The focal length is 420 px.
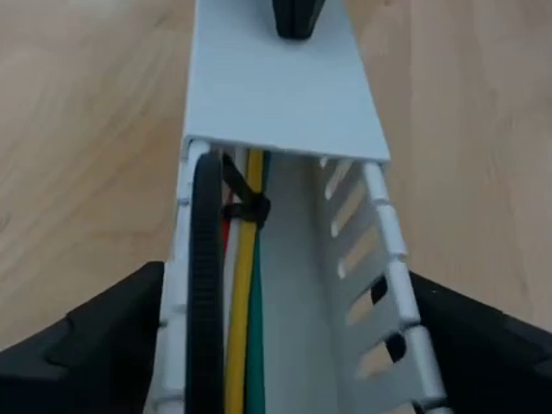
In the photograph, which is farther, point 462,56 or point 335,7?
point 462,56

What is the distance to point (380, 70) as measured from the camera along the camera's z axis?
0.711 ft

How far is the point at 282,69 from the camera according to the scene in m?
0.12

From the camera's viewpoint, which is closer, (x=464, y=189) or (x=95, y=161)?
(x=95, y=161)

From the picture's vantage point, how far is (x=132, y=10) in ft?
0.65

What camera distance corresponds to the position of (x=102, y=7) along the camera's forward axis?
0.635ft

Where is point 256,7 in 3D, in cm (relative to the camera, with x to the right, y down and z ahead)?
(-0.6, -6.3, 13.1)

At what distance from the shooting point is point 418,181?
0.573ft

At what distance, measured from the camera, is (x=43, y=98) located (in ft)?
0.50

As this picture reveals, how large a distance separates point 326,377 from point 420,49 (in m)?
0.19

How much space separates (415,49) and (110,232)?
7.60 inches

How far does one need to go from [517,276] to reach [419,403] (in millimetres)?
97

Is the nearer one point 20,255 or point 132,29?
point 20,255

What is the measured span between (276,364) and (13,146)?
11.2 cm

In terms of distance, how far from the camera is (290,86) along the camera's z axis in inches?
4.45

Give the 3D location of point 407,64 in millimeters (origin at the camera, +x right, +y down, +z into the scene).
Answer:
(68, -75, 227)

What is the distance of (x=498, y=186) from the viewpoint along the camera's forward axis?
18.5cm

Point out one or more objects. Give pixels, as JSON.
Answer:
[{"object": "cables", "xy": [243, 335]}, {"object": "dark ziptie", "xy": [241, 208]}]
